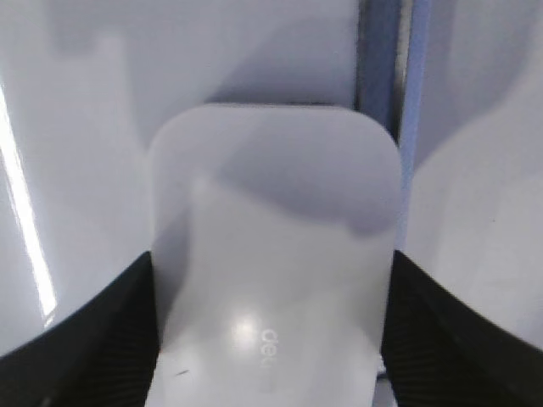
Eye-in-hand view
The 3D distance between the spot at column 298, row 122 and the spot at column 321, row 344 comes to six centimetres.
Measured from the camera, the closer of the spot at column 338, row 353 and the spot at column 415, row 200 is the spot at column 338, row 353.
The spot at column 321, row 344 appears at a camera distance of eleven centimetres.
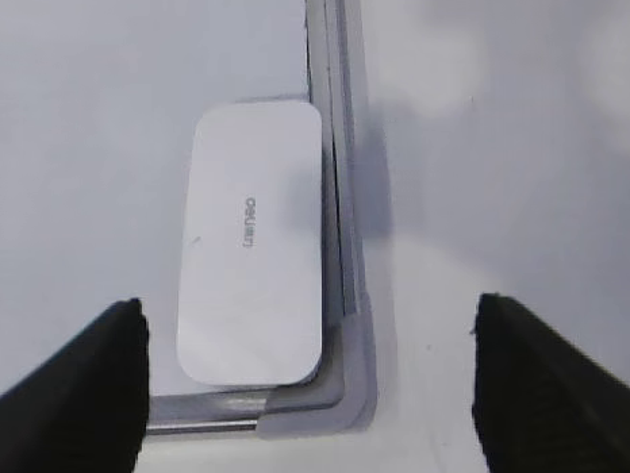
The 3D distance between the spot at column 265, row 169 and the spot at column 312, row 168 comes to two centimetres.
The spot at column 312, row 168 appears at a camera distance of thirty centimetres.
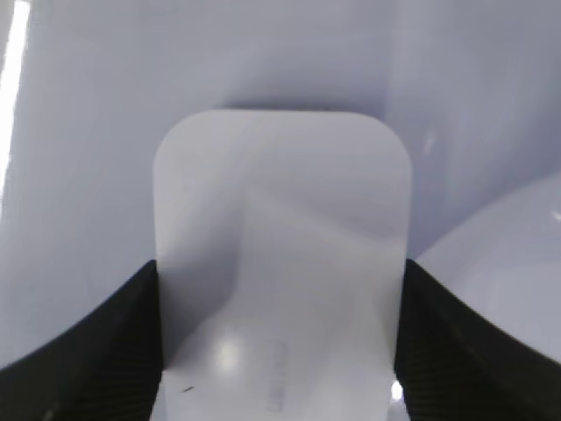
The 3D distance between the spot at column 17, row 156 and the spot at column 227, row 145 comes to seven centimetres.
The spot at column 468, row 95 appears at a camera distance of twelve centimetres.
